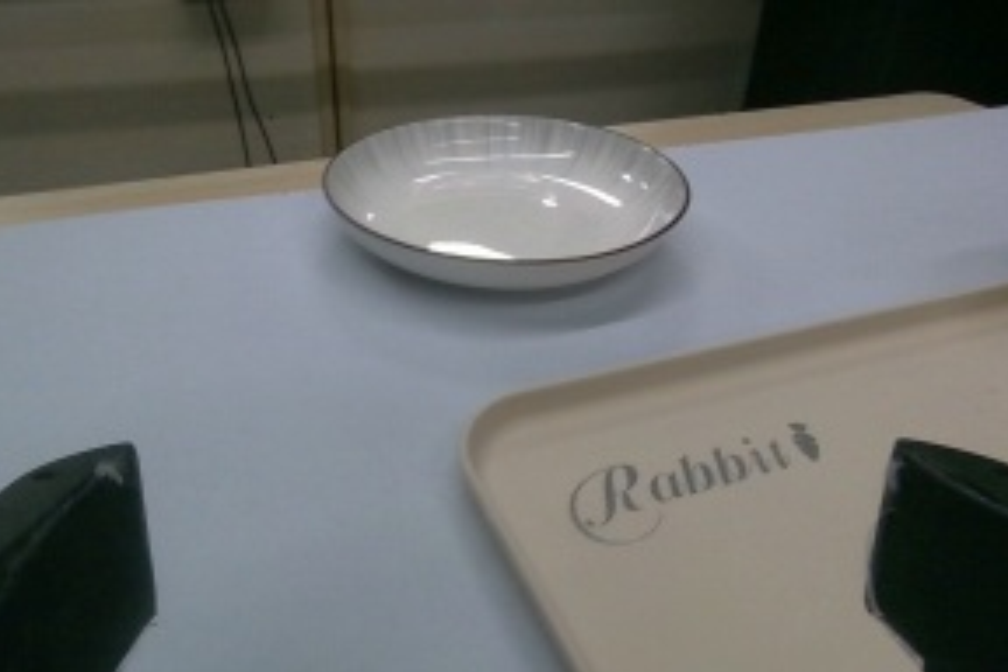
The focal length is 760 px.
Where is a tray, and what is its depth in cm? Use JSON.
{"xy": [673, 477], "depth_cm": 25.9}
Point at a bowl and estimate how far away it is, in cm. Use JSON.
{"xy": [498, 201], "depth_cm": 41.7}
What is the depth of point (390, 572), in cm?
23.3
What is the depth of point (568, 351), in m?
0.32
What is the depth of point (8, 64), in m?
1.24
